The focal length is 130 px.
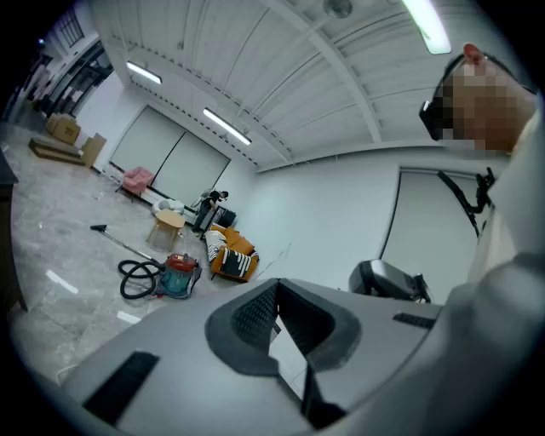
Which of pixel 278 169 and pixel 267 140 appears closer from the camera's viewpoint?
pixel 267 140

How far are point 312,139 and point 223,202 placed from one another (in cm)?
319.1

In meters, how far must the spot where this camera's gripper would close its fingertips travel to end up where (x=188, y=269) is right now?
1.385

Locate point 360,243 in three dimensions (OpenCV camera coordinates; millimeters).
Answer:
(894, 278, 1192)

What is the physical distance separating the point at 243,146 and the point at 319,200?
2.946 m

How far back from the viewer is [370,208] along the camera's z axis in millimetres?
1261

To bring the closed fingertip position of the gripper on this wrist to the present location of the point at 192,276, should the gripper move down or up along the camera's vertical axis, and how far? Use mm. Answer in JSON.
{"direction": "down", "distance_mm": 574}

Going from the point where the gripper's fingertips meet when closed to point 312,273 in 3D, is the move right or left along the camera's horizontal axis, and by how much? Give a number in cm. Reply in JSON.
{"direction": "right", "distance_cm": 44.0}

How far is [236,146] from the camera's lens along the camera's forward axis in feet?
12.242

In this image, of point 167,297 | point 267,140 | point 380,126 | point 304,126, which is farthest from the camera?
point 267,140

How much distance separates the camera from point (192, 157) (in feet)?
11.256

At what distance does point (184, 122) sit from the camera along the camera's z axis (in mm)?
2888

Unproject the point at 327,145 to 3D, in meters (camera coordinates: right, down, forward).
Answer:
(0.931, -1.271, 2.031)

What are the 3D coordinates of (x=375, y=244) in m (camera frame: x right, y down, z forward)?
(0.988, 0.280, 1.074)

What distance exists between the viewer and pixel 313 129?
187.5 cm

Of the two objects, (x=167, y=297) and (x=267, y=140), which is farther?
(x=267, y=140)

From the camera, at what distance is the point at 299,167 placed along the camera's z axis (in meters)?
2.714

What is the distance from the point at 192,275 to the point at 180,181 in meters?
3.486

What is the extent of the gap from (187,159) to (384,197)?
4.746 m

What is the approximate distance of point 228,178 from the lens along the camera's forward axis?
4010mm

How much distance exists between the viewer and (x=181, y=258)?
1.102 m

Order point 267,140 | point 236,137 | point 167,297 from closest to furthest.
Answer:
point 167,297 < point 267,140 < point 236,137

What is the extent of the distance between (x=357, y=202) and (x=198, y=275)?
6.524 feet

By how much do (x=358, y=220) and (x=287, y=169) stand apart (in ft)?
7.316

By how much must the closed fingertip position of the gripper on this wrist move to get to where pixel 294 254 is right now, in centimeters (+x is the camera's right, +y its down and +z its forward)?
(26.2, 47.5, 164.7)

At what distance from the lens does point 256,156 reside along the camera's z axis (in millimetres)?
3746

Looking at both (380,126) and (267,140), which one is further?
(267,140)
